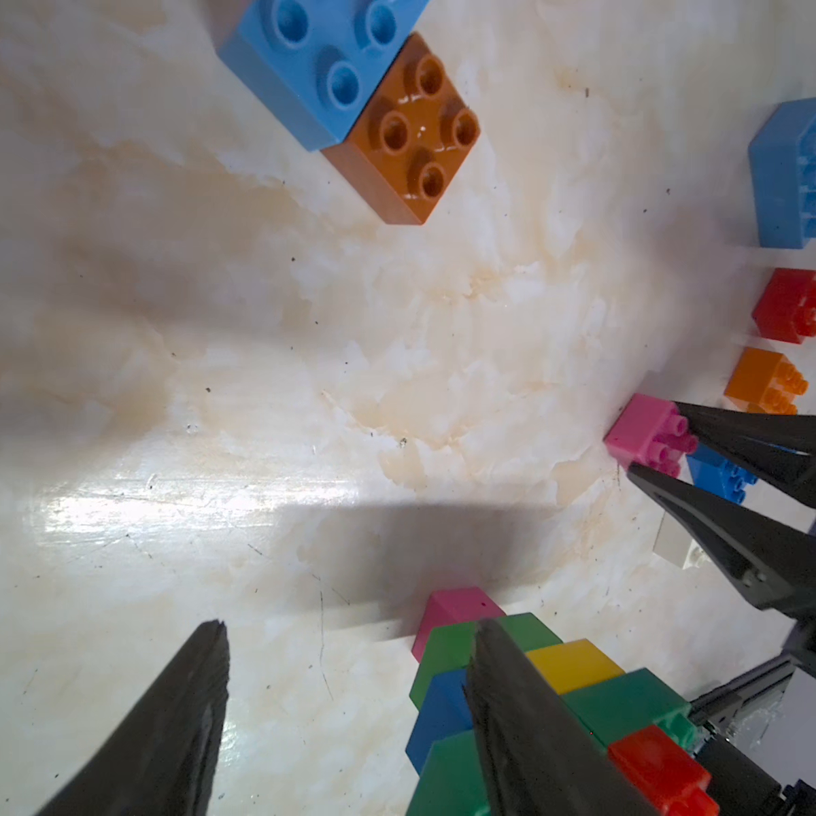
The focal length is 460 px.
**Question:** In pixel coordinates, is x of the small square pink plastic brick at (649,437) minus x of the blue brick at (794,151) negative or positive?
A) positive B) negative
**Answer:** B) negative

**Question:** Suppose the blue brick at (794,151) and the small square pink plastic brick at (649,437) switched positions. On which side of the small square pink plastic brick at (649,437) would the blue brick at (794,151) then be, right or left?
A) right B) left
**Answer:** B) left

